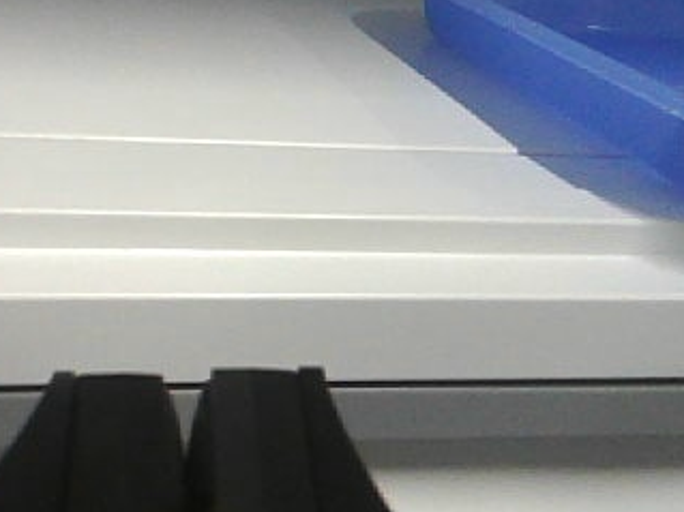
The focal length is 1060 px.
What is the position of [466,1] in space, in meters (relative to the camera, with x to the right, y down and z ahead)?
(0.048, -0.098, 0.414)

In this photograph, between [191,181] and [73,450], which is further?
[191,181]

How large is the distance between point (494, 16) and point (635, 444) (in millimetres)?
161

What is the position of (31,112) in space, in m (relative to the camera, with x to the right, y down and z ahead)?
(-0.097, -0.045, 0.320)

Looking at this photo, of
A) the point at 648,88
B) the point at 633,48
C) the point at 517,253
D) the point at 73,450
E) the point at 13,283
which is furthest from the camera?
the point at 633,48

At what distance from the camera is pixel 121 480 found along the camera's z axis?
0.299 ft

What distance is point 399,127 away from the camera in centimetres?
35.6

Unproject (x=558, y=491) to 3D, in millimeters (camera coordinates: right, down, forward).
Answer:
(57, 63, 303)

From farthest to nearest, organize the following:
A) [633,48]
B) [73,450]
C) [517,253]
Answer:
1. [633,48]
2. [517,253]
3. [73,450]

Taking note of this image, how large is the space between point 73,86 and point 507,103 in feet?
0.512

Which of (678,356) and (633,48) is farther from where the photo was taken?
(633,48)

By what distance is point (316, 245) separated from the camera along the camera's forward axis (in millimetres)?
272

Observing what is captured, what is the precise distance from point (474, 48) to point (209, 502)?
14.13 inches

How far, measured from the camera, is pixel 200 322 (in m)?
0.244

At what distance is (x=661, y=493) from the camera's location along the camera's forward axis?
0.313m

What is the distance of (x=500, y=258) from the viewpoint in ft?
0.940

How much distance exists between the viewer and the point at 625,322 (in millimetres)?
280

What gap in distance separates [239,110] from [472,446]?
0.132 metres

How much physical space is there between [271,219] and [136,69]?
0.450 feet

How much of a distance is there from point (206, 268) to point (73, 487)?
6.47 inches

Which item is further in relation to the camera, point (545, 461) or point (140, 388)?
point (545, 461)

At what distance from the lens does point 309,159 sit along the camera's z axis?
0.316 m

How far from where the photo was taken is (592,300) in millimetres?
274
